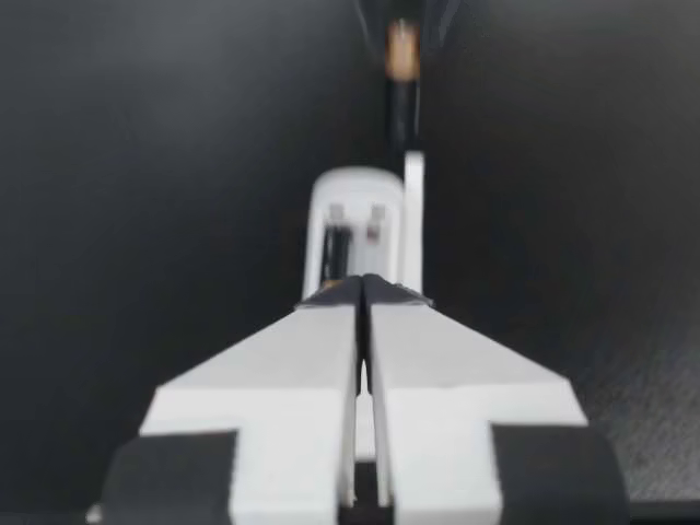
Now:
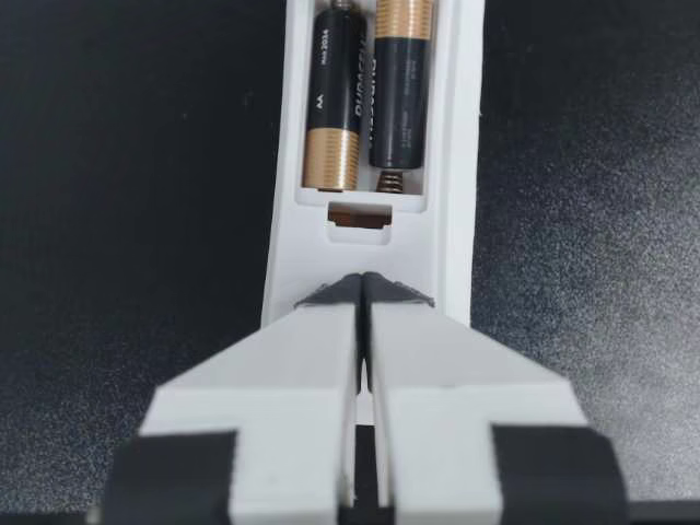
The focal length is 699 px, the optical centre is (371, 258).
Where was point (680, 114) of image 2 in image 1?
[540, 278]
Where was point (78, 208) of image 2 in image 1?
[180, 339]
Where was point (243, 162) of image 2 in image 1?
[281, 310]
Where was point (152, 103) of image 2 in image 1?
[229, 279]
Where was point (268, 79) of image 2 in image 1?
[297, 265]
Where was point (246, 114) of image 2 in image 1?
[284, 284]
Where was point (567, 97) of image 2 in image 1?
[472, 271]
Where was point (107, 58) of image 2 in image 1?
[204, 256]
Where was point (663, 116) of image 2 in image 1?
[529, 279]
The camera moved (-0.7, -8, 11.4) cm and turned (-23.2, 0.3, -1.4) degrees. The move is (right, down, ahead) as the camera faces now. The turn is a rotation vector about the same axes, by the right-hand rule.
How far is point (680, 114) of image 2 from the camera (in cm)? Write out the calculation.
Same point in image 1: (540, 278)
Lens distortion: small
With the camera's turn undone = (540, 278) rotated by (23.2, -0.3, 1.4) degrees = (551, -13)
Shift in x = 551 − 680 = -129 px
Pixels from centre = 551 − 371 = 180 px
Depth = (focal length × move right − pixels from centre × move ahead) ÷ shift = (699 × (-0.7) − 180 × 11.4) ÷ (-129) = (-489.3 − 2052) ÷ (-129) = -2541.3 ÷ (-129) = 19.7 cm
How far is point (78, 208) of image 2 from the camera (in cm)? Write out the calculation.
Same point in image 1: (180, 339)
Lens distortion: small
With the camera's turn undone = (180, 339) rotated by (23.2, -0.3, 1.4) degrees = (170, 45)
Shift in y = 45 − 208 = -163 px
Pixels from centre = 45 − 258 = -213 px
Depth = (focal length × move down − pixels from centre × move ahead) ÷ shift = (699 × (-8) − (-213) × 11.4) ÷ (-163) = (-5592 − (-2428.2)) ÷ (-163) = -3163.8 ÷ (-163) = 19.4 cm
